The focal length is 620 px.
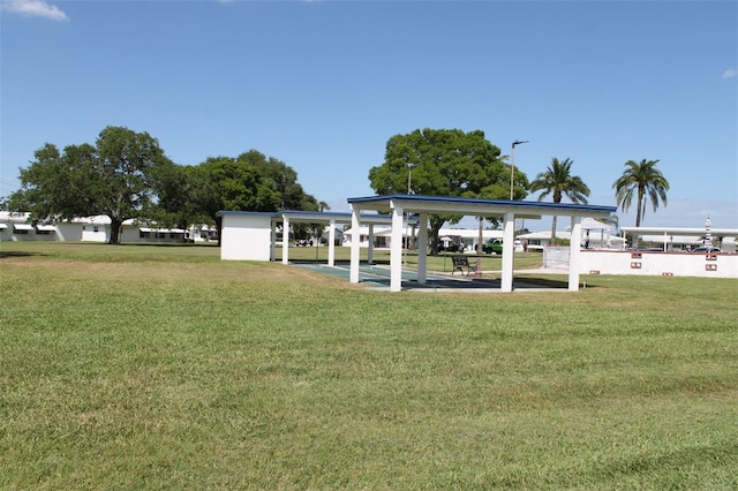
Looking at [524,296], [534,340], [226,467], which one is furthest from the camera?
[524,296]

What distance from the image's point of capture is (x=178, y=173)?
62.8 m

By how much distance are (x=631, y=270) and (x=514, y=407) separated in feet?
82.6

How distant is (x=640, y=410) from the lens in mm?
6098

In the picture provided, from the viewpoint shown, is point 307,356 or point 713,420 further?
point 307,356

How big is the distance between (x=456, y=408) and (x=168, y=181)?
60626 mm

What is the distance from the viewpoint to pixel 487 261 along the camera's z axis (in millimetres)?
44219

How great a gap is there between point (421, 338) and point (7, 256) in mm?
26285

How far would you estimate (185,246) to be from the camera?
225 ft

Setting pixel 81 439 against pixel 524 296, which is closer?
pixel 81 439

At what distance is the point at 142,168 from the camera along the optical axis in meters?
62.4

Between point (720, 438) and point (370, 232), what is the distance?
29.6 meters

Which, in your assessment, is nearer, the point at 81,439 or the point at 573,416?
the point at 81,439

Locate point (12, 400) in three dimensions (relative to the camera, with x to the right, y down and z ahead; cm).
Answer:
(-329, 143, 574)

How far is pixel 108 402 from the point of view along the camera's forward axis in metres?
5.80

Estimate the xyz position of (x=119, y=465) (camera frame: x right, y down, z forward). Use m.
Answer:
(-1.76, 1.55, 4.39)

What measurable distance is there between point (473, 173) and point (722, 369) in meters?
45.5

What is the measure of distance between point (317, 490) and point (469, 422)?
6.37ft

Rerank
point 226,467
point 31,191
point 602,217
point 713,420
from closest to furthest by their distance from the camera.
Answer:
point 226,467 → point 713,420 → point 602,217 → point 31,191

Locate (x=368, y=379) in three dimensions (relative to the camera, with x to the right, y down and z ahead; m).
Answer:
(-0.01, 1.51, 7.00)

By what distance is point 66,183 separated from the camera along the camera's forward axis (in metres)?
58.0

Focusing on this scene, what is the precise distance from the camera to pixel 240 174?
73.0 metres

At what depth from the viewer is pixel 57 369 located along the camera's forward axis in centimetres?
692
